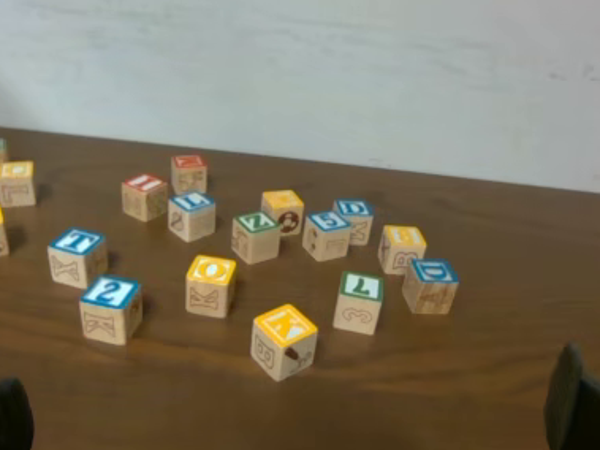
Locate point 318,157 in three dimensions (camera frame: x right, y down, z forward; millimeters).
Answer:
(23, -81, 622)

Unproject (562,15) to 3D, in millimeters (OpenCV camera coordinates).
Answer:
(273, -218, 543)

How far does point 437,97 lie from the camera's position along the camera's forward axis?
1.919 feet

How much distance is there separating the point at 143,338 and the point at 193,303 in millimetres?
42

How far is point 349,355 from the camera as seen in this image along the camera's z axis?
342 millimetres

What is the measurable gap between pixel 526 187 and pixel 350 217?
0.968 feet

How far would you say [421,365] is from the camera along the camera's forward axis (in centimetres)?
34.3

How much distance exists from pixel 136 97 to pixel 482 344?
45.0 cm

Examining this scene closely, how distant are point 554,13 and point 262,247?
399mm

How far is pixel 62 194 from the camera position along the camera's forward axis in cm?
48.4

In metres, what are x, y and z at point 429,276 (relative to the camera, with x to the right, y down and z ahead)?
(0.095, 0.038, 0.377)

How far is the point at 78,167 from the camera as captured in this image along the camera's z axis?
53.8cm

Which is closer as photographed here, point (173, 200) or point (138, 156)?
point (173, 200)

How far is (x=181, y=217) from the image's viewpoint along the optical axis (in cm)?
43.1

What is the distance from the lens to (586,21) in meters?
0.546

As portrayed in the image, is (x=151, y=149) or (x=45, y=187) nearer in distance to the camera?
(x=45, y=187)

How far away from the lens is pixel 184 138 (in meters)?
0.612

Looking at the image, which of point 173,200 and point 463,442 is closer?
point 463,442

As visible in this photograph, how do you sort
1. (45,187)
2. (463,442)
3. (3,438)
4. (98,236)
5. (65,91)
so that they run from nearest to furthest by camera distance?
(3,438)
(463,442)
(98,236)
(45,187)
(65,91)

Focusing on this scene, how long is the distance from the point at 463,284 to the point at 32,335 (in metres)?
0.328

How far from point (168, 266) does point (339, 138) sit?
28.9 centimetres

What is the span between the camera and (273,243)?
42.5 centimetres

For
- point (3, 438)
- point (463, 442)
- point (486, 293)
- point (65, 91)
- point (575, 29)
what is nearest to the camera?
point (3, 438)
